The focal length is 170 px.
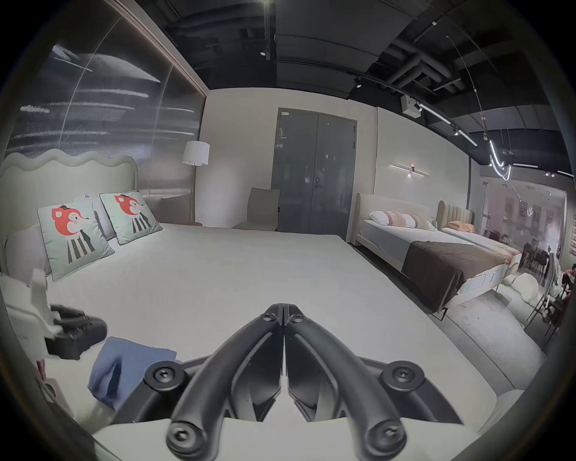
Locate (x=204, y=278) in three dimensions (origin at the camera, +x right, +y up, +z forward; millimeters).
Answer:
(-312, -177, 573)

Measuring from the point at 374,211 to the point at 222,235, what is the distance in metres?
2.567

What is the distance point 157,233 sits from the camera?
100.4 centimetres

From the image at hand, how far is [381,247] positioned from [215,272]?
7.004 ft

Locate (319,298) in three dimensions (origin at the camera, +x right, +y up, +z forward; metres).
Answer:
(0.105, -0.223, 0.535)

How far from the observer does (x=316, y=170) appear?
2.786 m

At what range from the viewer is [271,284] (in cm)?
59.3

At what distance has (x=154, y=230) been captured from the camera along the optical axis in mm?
1010

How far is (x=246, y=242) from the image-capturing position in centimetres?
103.6

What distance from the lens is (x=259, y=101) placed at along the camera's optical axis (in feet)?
7.923

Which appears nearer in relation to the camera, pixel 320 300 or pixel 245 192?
pixel 320 300

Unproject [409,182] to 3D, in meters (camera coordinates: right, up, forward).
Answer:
(2.532, 1.019, 2.877)

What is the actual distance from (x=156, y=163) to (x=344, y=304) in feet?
7.697

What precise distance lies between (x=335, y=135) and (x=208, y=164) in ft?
7.483

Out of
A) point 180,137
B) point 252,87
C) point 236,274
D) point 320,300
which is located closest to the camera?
point 320,300

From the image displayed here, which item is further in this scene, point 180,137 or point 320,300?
point 180,137

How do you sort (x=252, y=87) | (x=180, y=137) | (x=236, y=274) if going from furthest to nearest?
(x=252, y=87) → (x=180, y=137) → (x=236, y=274)

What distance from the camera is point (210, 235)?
109.6 centimetres

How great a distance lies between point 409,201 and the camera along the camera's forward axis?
2887 millimetres

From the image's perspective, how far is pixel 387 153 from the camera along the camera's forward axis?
2.725 metres

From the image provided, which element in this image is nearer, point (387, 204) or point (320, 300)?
point (320, 300)

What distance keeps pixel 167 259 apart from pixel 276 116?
2819mm

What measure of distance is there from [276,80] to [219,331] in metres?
3.400
